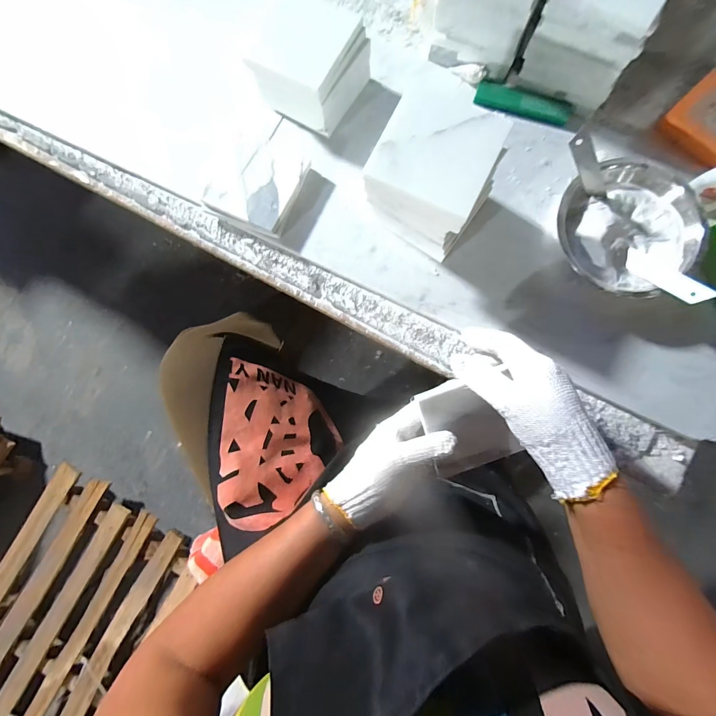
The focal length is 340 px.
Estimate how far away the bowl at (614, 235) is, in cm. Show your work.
Opposite edges: (556, 225), (707, 226)
Actual size ≈ 16.7 cm
Apparent size = √((707 - 556)² + (226 - 225)²) = 151 px
Distance from the camera = focal length × actual size / apparent size = 340 × 16.7 / 151 = 37.6 cm
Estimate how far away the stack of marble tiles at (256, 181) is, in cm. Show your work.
Opposite edges: (275, 135), (234, 222)
Actual size ≈ 11.5 cm
Apparent size = √((275 - 234)² + (222 - 135)²) = 96 px
Distance from the camera = focal length × actual size / apparent size = 340 × 11.5 / 96 = 40.7 cm
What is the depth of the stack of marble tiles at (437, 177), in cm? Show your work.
Opposite edges: (474, 89), (387, 225)
Actual size ≈ 16.4 cm
Apparent size = √((474 - 387)² + (225 - 89)²) = 161 px
Distance from the camera = focal length × actual size / apparent size = 340 × 16.4 / 161 = 34.6 cm
